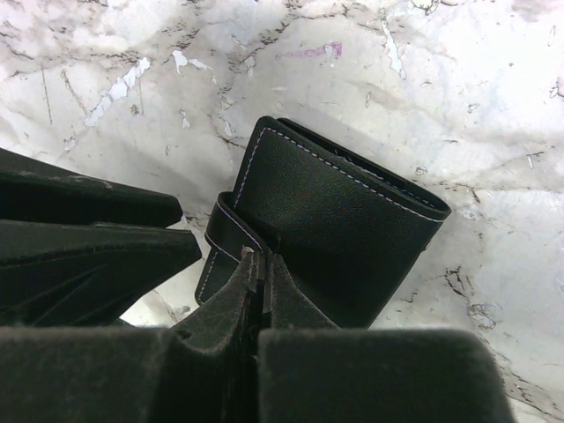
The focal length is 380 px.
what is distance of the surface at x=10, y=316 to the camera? 11.6 cm
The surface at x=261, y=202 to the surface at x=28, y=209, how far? 8.2 cm
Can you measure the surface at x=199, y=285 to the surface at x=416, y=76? 13.0 cm
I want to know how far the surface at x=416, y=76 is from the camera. 13.0 cm
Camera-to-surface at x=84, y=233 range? 12.0 cm
